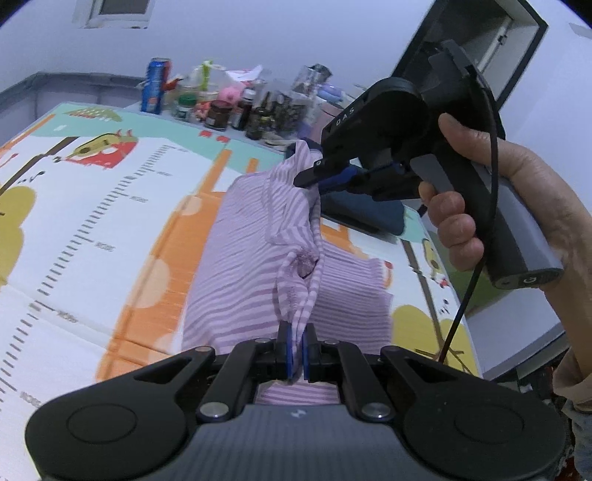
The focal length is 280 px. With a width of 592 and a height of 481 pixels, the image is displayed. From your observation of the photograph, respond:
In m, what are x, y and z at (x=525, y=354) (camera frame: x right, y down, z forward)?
(1.308, 0.536, 1.099)

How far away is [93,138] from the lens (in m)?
0.466

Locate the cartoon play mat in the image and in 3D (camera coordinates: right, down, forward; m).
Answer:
(111, 229), at (-0.262, -0.043, 0.328)

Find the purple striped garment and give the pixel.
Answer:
(252, 259)

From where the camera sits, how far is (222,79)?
0.707 meters

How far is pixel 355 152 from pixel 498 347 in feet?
5.483

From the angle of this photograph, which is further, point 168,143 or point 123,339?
point 168,143

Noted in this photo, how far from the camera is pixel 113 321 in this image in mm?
252

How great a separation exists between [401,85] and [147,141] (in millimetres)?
590

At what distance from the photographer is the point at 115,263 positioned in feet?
0.982

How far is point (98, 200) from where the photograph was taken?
1.145ft

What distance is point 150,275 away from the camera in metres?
0.312

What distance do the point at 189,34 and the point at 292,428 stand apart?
156.9 cm

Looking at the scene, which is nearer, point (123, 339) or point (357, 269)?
point (123, 339)

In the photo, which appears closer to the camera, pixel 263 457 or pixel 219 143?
pixel 263 457

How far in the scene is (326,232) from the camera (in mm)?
533

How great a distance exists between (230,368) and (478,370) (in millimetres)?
566

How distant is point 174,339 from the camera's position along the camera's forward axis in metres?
0.271

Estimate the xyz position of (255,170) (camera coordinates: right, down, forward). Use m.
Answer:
(-0.093, -0.201, 0.594)
